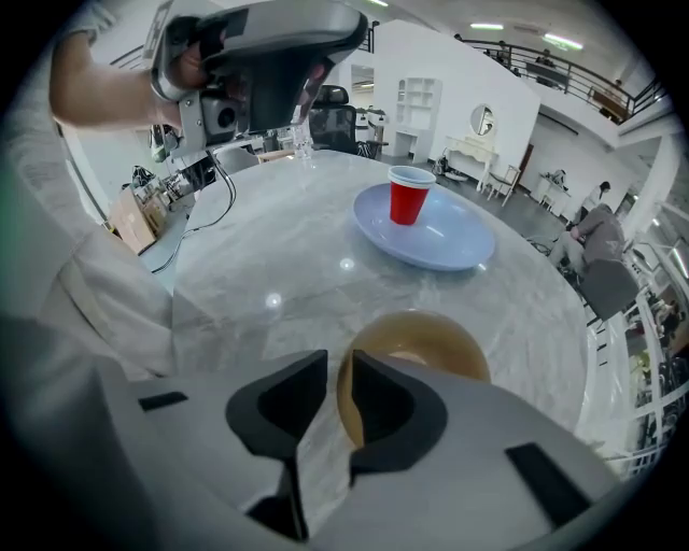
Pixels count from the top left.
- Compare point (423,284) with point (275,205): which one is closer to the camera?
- Point (423,284).
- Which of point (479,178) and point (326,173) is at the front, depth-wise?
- Point (326,173).
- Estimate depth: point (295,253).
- Approx. 9.5 inches.
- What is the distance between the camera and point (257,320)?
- Approx. 6.8 inches.
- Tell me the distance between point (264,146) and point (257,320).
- Approx. 123.2 inches.
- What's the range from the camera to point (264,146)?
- Approx. 84.9 inches.
